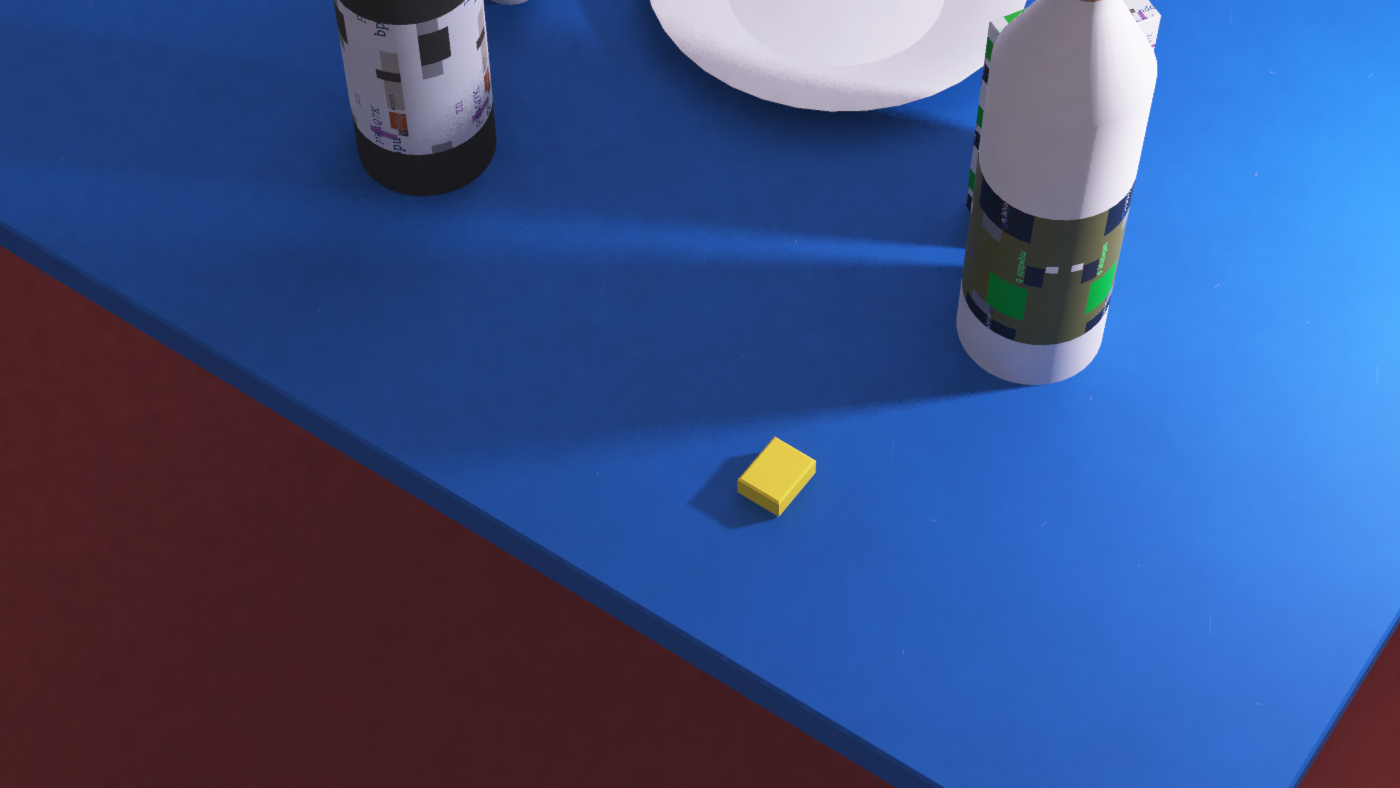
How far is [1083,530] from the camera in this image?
4.943 feet

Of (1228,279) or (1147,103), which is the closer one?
(1147,103)

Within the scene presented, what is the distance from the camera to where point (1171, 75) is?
5.601ft

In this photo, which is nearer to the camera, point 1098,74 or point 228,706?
point 1098,74

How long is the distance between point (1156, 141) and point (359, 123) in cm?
50.2

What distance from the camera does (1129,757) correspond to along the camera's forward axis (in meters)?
1.423

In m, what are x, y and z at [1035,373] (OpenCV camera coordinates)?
(0.198, -0.012, 1.556)

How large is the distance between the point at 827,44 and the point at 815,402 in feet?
0.926

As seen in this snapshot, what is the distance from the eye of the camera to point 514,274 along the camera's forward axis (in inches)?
63.52

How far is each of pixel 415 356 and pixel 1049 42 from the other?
0.441 meters

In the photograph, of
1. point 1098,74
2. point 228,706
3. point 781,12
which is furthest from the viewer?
point 228,706

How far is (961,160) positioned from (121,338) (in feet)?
4.189

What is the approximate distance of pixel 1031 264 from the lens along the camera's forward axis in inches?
58.03

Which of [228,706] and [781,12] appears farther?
[228,706]

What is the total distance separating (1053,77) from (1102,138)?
45 millimetres

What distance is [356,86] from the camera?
1.589 metres

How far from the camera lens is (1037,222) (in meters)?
1.444

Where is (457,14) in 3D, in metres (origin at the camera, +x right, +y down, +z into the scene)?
(-0.141, -0.221, 1.535)

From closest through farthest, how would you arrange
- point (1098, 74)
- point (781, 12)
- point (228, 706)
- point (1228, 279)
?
point (1098, 74)
point (1228, 279)
point (781, 12)
point (228, 706)

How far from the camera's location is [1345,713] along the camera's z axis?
96.14 inches

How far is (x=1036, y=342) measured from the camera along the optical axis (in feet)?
5.022

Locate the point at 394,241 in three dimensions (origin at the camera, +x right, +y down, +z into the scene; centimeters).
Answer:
(-18.9, -9.4, 162.8)

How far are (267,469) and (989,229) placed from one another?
1.278m
